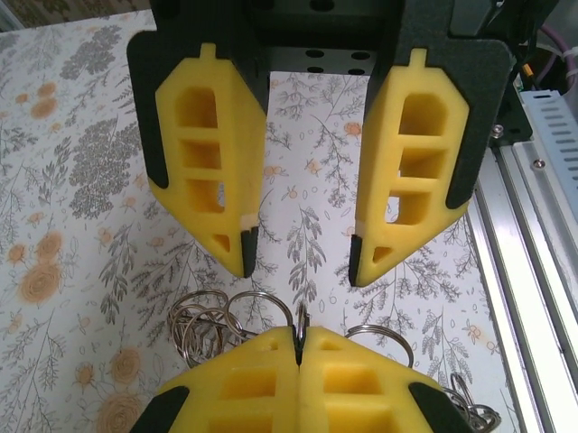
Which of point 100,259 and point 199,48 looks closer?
point 199,48

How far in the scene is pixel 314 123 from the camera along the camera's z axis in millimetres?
412

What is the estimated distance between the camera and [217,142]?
0.296ft

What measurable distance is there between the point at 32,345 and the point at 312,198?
305mm

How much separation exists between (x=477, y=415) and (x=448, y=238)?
14.2 centimetres

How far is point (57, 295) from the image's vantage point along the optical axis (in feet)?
1.162

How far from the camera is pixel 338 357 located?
7.3 centimetres

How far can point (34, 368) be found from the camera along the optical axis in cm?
32.1

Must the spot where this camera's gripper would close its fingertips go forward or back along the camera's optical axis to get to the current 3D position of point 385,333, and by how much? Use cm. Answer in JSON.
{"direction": "forward", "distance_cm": 18.9}

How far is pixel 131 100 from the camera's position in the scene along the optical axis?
483 mm

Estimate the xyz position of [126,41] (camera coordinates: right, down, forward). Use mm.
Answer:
(-263, -279, 555)

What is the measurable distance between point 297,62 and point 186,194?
0.214ft

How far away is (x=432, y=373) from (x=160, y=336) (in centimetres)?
23.3

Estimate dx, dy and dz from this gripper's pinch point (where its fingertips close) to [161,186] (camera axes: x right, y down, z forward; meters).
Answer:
(-0.037, -0.043, 0.002)

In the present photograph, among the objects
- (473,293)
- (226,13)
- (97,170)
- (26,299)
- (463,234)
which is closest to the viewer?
(226,13)

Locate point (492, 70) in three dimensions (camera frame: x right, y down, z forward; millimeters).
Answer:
(45, -33, 79)

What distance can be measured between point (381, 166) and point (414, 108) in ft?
0.057

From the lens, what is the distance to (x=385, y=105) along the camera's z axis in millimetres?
83

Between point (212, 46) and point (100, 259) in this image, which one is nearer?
point (212, 46)

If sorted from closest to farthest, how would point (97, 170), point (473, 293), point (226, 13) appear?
point (226, 13), point (473, 293), point (97, 170)

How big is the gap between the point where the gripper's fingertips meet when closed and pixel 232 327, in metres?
0.212

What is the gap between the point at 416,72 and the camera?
0.080m

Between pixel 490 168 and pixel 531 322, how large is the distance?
151mm

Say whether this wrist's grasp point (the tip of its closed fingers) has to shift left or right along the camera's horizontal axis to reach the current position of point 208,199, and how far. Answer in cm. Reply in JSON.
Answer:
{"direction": "left", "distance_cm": 2.7}

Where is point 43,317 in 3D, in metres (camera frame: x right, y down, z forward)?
(-0.246, 0.100, 0.345)

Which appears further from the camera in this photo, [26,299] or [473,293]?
[26,299]

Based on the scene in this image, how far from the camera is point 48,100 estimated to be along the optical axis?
1.680ft
